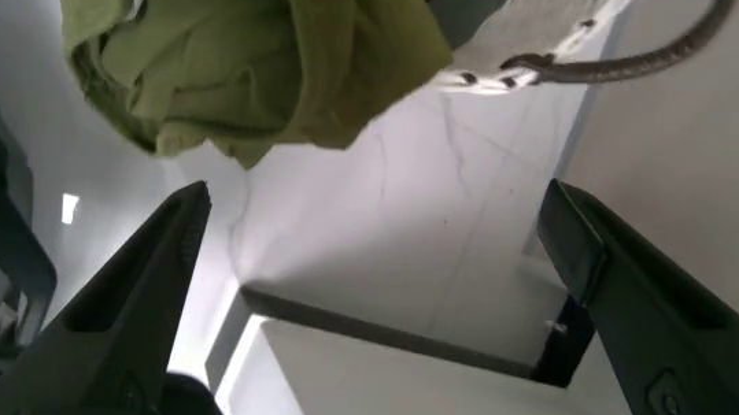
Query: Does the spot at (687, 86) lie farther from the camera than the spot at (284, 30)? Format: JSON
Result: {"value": true}
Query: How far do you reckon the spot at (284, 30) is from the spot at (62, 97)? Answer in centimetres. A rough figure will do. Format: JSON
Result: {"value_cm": 51}
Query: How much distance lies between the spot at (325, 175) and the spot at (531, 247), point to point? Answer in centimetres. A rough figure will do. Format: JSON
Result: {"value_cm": 50}
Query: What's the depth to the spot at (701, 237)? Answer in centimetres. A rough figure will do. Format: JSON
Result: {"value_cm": 75}
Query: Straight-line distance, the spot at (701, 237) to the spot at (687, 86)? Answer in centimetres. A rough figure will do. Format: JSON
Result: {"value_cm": 27}
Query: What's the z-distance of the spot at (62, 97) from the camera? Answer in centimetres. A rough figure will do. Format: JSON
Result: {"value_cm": 54}
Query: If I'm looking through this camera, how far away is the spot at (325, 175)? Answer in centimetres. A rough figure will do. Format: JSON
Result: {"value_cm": 73}
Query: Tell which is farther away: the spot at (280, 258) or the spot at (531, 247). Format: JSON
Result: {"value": "spot at (531, 247)"}
